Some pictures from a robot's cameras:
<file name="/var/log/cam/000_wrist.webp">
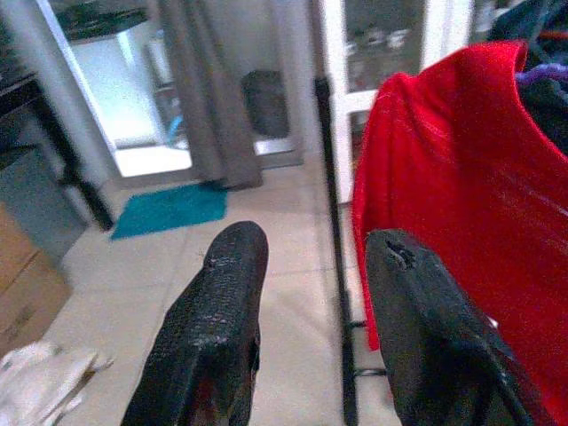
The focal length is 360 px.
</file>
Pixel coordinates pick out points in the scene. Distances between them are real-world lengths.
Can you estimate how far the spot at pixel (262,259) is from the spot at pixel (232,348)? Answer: About 28 mm.
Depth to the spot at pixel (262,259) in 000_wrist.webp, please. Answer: About 84 mm.
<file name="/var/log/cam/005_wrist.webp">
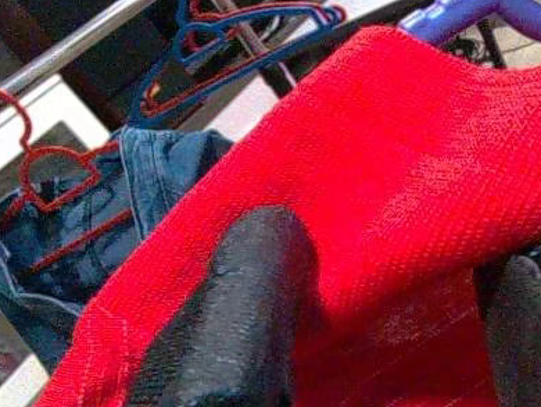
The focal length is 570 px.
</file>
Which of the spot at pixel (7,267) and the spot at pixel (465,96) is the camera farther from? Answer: The spot at pixel (7,267).
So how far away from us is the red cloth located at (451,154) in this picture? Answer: About 88 mm.
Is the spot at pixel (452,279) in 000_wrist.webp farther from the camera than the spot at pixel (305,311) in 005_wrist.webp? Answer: No.
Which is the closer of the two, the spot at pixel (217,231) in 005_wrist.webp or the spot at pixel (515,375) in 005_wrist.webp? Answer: The spot at pixel (515,375) in 005_wrist.webp.
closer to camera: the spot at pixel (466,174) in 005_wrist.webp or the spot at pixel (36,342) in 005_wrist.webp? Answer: The spot at pixel (466,174) in 005_wrist.webp.
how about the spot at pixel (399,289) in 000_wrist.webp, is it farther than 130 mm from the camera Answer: No.
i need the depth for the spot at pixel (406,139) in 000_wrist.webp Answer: About 333 mm.
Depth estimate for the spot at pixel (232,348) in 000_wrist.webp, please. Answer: About 59 mm.
